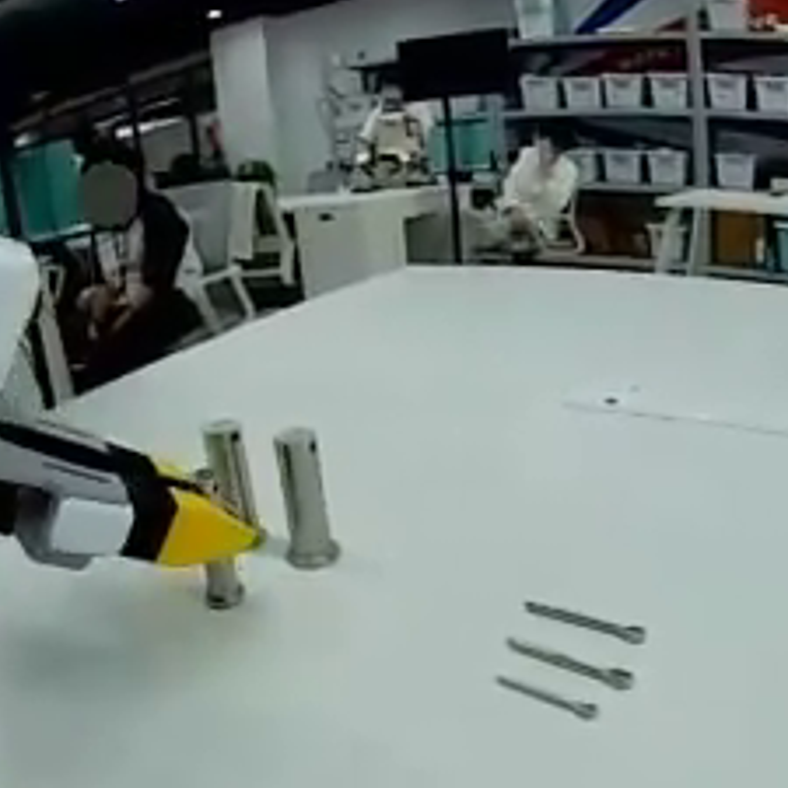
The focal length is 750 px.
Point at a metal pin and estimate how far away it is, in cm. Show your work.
Pixel: (313, 548)
Endpoints: (297, 428), (315, 567)
Size in the image = sqrt((315 - 297)**2 + (567 - 428)**2) = 140 px
Real size ~ 6.7 cm
Distance = focal length * real size / size in the image = 750 * 6.7 / 140 = 35.9 cm
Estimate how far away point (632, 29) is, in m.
4.25
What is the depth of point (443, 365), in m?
0.64
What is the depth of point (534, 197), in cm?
389.8
